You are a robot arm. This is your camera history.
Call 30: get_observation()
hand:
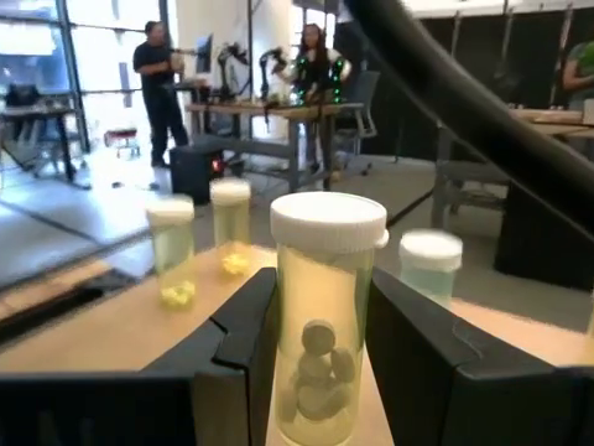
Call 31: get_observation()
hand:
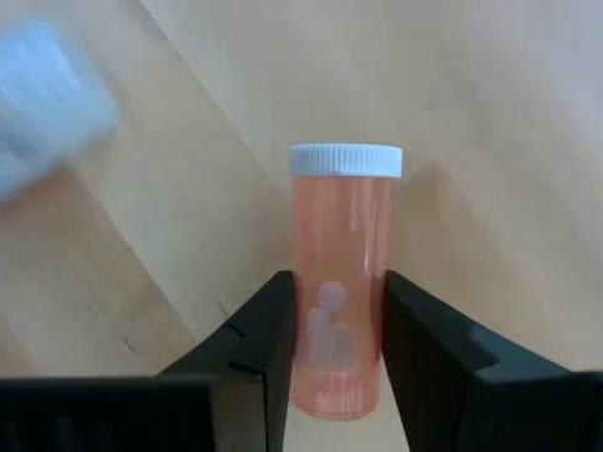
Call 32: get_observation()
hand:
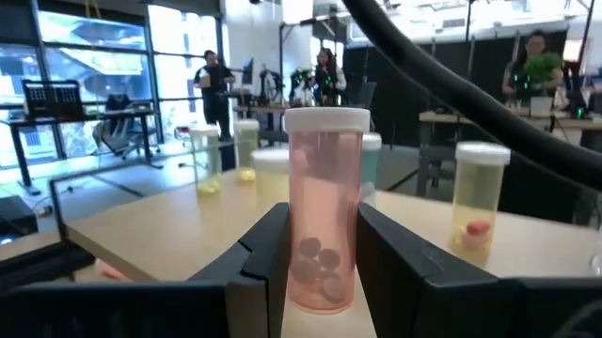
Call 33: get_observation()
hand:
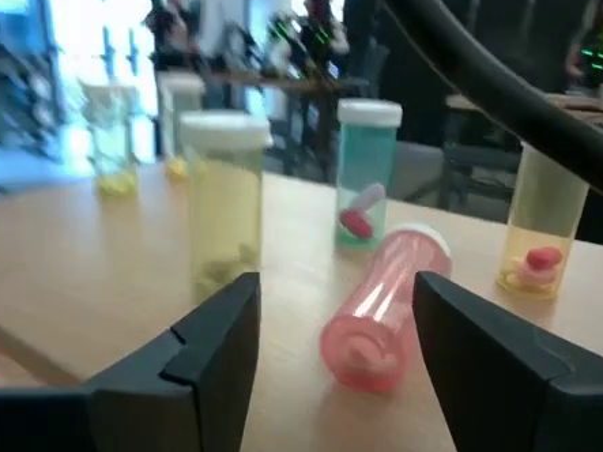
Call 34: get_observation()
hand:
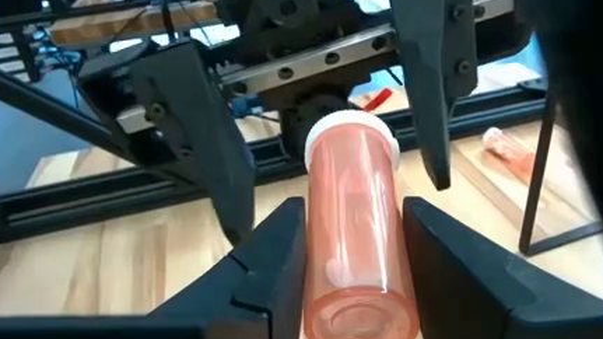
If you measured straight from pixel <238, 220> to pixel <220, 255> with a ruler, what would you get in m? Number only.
0.32
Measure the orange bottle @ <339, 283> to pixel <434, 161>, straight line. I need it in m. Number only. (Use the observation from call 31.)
0.05
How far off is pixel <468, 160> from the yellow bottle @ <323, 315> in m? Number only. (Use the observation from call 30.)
2.81
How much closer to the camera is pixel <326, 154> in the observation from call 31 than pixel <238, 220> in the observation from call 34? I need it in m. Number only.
0.04
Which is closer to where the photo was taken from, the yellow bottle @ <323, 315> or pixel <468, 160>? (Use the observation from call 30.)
yellow bottle @ <323, 315>
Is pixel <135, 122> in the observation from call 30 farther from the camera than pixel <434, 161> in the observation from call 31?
yep
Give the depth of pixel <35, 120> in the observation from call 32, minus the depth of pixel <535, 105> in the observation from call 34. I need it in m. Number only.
2.37
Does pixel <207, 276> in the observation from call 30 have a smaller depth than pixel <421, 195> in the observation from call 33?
yep
